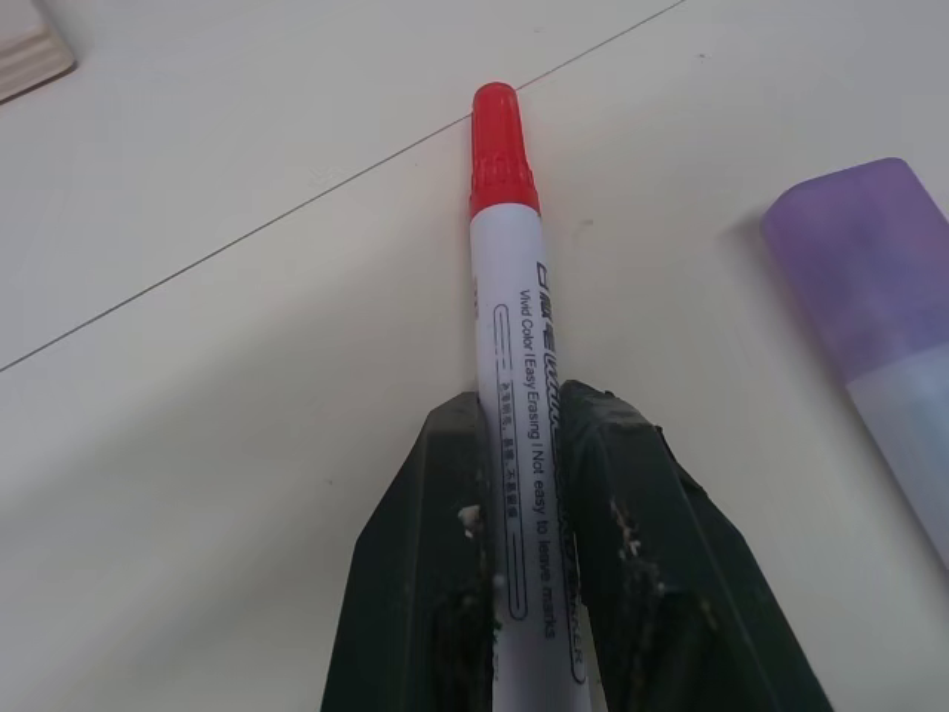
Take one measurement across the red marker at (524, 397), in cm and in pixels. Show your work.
Actual size ≈ 1.2 cm
Opposite edges: (481, 400), (558, 396)
Apparent size = √((558 − 481)² + (400 − 396)²) = 77 px
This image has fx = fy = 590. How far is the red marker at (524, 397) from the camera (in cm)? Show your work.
Distance from the camera = focal length × actual size ÷ apparent size = 590 × 1.2 ÷ 77 = 9.2 cm
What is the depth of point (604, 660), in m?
0.072
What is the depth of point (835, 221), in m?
0.102
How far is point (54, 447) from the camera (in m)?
0.111
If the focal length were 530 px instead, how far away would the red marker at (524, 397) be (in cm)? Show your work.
Distance from the camera = focal length × actual size ÷ apparent size = 530 × 1.2 ÷ 77 = 8.3 cm
